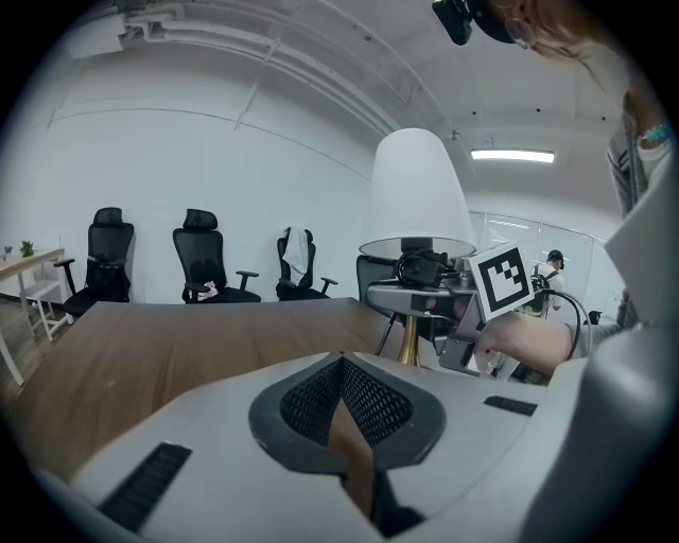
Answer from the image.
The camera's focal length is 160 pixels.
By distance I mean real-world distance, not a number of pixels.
direct distance the spot at (263, 347)–the spot at (463, 173): 426.1 cm
shallower of the spot at (488, 257) and the spot at (263, 347): The spot at (488, 257)
the spot at (463, 173) range from camera: 255.4 cm
estimated depth of the spot at (403, 294): 17.8 cm
more distant of the spot at (467, 241) / the spot at (355, 179): The spot at (355, 179)
viewer distance to the spot at (466, 334): 14.0 cm
distance from the spot at (466, 334) to the spot at (355, 179): 242.7 cm
line length the spot at (467, 241) to the spot at (488, 257): 2.8 cm
